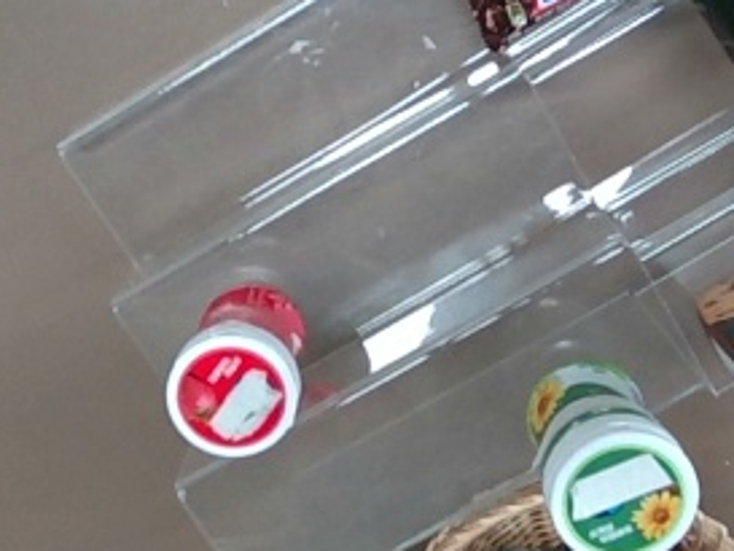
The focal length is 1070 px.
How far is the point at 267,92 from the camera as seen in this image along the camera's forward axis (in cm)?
56.1

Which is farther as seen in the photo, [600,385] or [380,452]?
[380,452]

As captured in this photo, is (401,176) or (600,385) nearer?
(600,385)

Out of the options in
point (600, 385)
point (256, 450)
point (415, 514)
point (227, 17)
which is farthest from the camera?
point (227, 17)

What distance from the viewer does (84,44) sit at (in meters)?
0.560

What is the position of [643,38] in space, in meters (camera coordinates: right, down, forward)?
(0.147, -0.125, 0.556)

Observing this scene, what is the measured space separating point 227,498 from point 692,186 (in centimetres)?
29.4

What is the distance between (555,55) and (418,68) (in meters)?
0.074

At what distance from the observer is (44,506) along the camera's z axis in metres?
0.634

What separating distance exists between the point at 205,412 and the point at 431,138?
21.7 centimetres

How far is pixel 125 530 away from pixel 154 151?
0.228 meters

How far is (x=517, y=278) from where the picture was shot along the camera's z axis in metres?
0.565

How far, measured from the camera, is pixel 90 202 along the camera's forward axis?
58.4 centimetres

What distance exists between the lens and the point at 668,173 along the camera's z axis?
573 mm

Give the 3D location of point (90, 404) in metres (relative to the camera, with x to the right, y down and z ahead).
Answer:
(-0.157, 0.073, 0.615)

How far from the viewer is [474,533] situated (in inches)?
23.26

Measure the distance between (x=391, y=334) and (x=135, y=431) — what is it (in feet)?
0.525

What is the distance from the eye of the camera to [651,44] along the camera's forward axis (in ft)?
1.826

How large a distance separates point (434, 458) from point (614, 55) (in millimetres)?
234

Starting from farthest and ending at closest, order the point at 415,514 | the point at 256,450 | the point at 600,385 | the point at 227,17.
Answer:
the point at 227,17
the point at 415,514
the point at 256,450
the point at 600,385

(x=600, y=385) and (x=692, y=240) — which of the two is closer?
(x=600, y=385)

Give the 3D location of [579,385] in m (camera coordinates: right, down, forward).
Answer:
(0.080, 0.042, 0.402)

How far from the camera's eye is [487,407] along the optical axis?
18.89 inches
